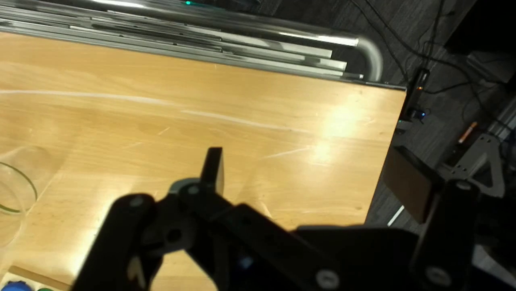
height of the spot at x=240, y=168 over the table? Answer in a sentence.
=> Measured up from the table, the spot at x=240, y=168 is at 0.0 centimeters.
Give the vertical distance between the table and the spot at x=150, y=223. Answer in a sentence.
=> The spot at x=150, y=223 is 28.0 centimeters above the table.
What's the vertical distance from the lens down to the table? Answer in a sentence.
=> The camera is 37.1 centimeters above the table.
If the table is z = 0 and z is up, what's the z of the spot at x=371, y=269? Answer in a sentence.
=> Relative to the table, the height of the spot at x=371, y=269 is 31.2 centimeters.
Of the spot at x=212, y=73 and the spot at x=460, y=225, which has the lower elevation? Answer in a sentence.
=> Of the spot at x=212, y=73 and the spot at x=460, y=225, the spot at x=212, y=73 is lower.
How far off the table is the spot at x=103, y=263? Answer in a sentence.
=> Measured up from the table, the spot at x=103, y=263 is at 30.3 centimeters.
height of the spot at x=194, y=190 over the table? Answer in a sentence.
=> Measured up from the table, the spot at x=194, y=190 is at 27.0 centimeters.
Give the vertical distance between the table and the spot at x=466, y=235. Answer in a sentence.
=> The spot at x=466, y=235 is 31.1 centimeters above the table.
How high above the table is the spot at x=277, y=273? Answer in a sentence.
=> Measured up from the table, the spot at x=277, y=273 is at 31.5 centimeters.
